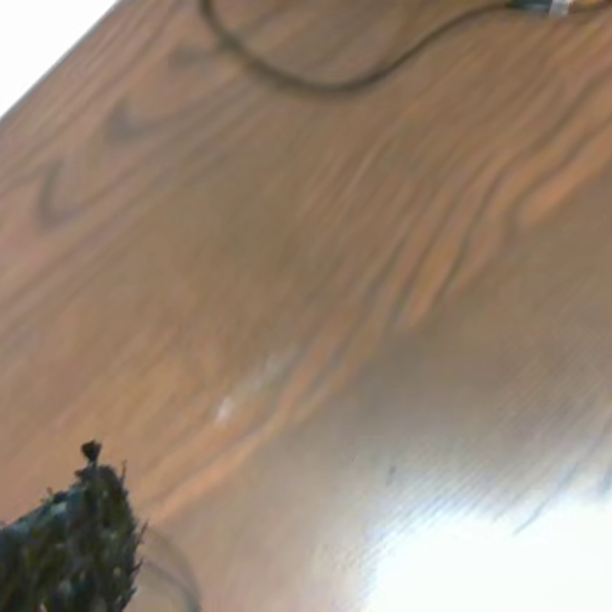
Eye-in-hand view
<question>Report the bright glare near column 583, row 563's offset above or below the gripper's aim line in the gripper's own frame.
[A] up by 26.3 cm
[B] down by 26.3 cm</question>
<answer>[B] down by 26.3 cm</answer>
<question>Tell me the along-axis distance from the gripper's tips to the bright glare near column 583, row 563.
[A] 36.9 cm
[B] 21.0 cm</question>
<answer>[B] 21.0 cm</answer>
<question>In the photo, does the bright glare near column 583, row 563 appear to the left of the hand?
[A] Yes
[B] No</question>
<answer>[B] No</answer>
